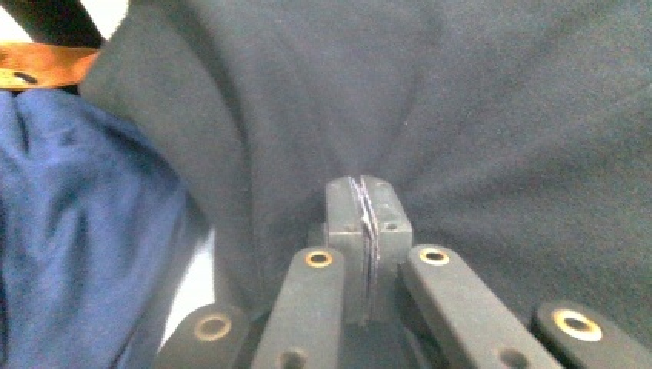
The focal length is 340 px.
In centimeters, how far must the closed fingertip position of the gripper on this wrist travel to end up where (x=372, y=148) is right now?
4.8

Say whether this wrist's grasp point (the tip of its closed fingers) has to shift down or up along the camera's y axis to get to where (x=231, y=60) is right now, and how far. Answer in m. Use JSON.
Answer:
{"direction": "up", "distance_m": 0.051}

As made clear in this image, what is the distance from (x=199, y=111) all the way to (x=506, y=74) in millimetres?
131

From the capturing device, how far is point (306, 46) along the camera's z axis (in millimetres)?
156

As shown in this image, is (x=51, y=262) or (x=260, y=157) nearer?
(x=260, y=157)

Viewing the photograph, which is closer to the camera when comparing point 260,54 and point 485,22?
point 260,54

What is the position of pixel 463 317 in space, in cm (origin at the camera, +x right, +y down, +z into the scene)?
(2.2, 2.2, 5.4)

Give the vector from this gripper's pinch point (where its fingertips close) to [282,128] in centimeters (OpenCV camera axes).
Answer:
(-2.5, -2.8, 1.7)

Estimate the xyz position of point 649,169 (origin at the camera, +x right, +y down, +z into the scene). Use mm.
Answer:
(106, -4, 109)

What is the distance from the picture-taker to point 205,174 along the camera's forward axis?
130 mm

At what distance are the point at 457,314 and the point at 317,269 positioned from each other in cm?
2.7

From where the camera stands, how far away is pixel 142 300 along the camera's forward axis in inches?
6.97

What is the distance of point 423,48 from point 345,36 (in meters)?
0.038

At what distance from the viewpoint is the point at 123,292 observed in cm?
17.5

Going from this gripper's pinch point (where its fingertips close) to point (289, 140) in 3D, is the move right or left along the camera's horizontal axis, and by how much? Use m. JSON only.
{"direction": "left", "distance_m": 0.023}

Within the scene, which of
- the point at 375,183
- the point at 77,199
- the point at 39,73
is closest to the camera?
the point at 375,183

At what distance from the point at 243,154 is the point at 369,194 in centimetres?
6.0

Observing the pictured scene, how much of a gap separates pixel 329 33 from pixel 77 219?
6.36 inches

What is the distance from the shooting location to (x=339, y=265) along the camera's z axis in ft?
0.222

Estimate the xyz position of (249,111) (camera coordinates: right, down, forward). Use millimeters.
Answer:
(-28, -27, 123)

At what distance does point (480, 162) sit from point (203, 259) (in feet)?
0.526

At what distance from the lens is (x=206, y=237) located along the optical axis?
0.205m

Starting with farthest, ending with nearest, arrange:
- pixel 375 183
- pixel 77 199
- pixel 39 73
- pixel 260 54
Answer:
pixel 39 73 → pixel 77 199 → pixel 260 54 → pixel 375 183

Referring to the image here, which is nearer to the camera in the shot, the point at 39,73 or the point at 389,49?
the point at 389,49

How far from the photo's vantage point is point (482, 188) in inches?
5.15

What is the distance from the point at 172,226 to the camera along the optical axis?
0.195 meters

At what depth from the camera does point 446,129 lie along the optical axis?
15.0 cm
